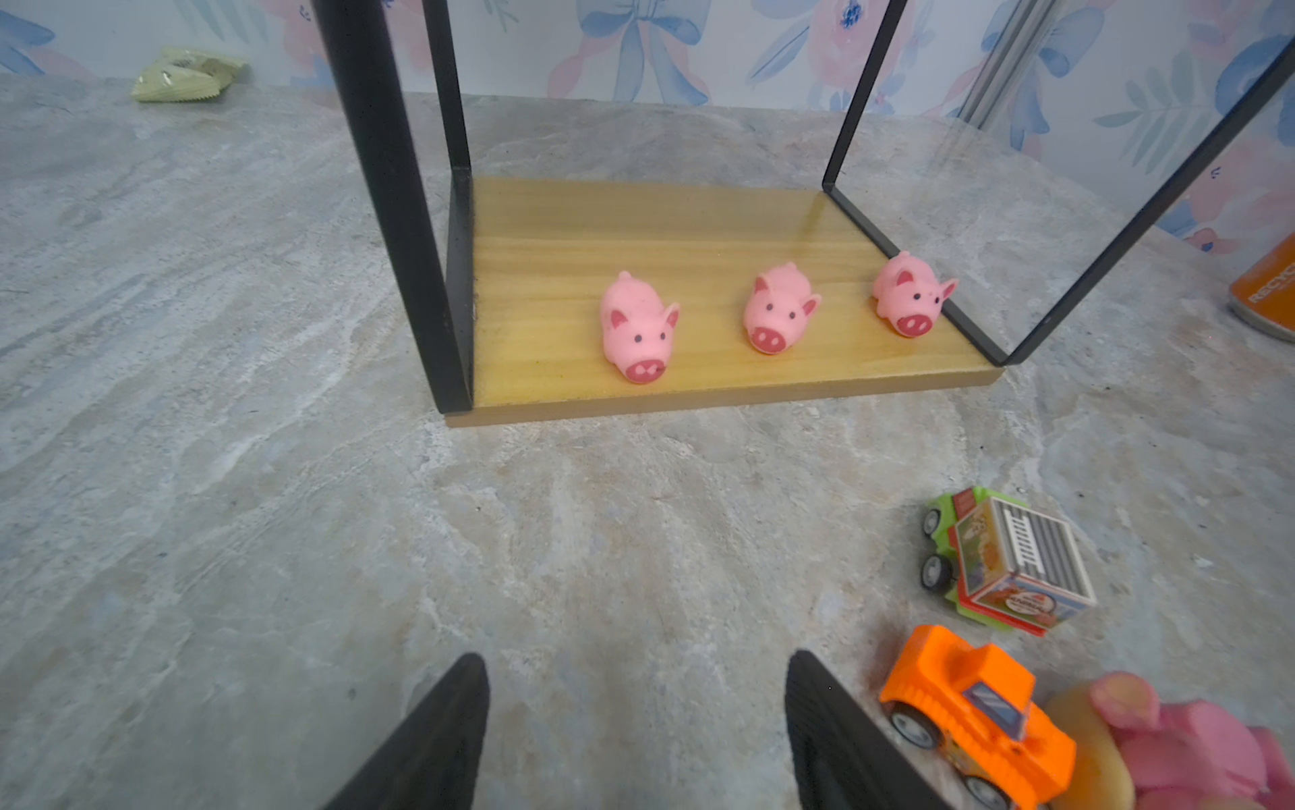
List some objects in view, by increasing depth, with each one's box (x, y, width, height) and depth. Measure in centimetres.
- orange toy truck: [880, 626, 196, 184]; 12.5 cm
- green toy truck: [920, 487, 176, 150]; 14.2 cm
- pink toy pig: [600, 271, 80, 112]; 19.0 cm
- pink plush toy: [743, 263, 79, 91]; 21.6 cm
- pink toy pig: [872, 251, 86, 87]; 24.4 cm
- wooden shelf: [447, 178, 554, 248]; 25.9 cm
- yellow plastic packet: [131, 47, 116, 55]; 33.6 cm

